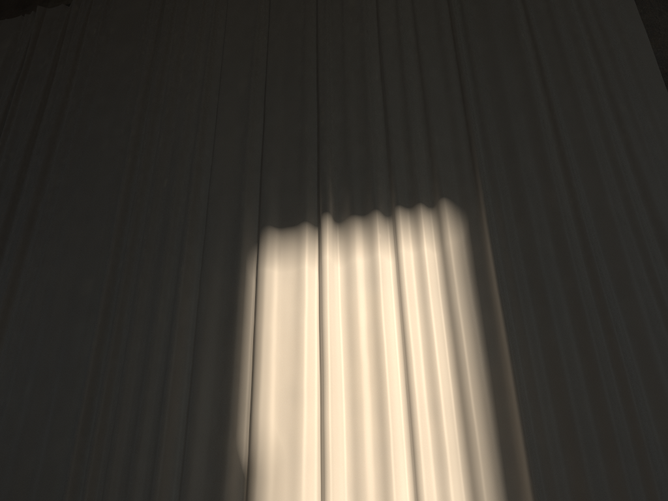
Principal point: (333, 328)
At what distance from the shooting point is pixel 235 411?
453cm

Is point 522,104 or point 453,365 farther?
point 522,104

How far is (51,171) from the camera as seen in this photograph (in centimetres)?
634

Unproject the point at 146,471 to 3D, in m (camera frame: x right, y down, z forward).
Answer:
(-1.48, 1.14, 4.53)

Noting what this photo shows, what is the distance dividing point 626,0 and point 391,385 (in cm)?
428

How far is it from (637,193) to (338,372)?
273 centimetres

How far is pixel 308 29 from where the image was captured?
622cm

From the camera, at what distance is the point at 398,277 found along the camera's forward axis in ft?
15.4

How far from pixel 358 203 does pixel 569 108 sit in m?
1.99

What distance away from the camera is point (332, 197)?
517 cm

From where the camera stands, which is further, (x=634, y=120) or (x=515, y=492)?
(x=634, y=120)

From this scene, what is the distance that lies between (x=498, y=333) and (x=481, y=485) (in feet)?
3.73

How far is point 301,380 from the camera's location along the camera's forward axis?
449 cm

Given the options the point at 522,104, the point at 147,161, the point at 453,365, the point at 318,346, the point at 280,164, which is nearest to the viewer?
the point at 453,365

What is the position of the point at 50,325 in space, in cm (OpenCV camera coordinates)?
(-265, -2, 536)

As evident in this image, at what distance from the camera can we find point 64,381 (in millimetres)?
5060

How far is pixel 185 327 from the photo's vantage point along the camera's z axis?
16.5 ft

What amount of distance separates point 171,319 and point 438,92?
3.25 m

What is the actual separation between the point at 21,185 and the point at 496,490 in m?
5.88

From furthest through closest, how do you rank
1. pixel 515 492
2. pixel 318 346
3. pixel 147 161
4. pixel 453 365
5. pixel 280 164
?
pixel 147 161
pixel 280 164
pixel 318 346
pixel 453 365
pixel 515 492

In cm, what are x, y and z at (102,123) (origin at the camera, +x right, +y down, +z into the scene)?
(-259, -229, 643)

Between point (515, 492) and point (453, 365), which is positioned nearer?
point (515, 492)

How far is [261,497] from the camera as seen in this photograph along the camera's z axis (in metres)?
4.16
